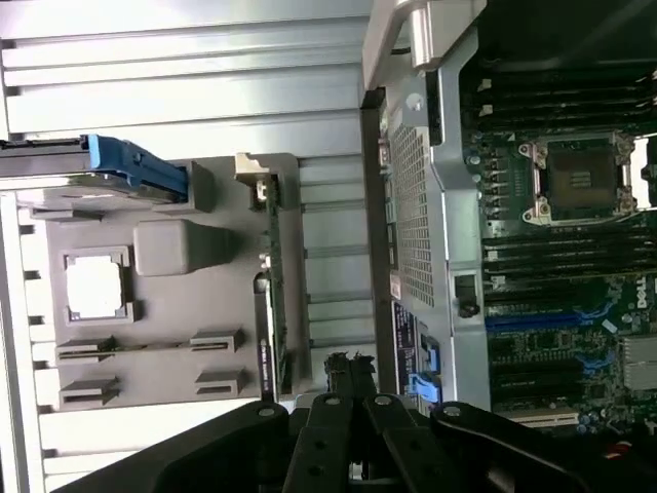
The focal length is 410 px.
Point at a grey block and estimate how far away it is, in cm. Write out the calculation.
Pixel: (171, 247)
Opposite edges: (183, 218), (186, 272)
Span in the image = √((186 − 183)² + (272 − 218)²) = 54 px
Physical span ≈ 2.8 cm
Distance = focal length × physical span / span in the image = 410 × 2.8 / 54 = 21.3 cm
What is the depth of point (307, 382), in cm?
35.3
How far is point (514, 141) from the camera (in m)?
0.33
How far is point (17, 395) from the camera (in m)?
0.35
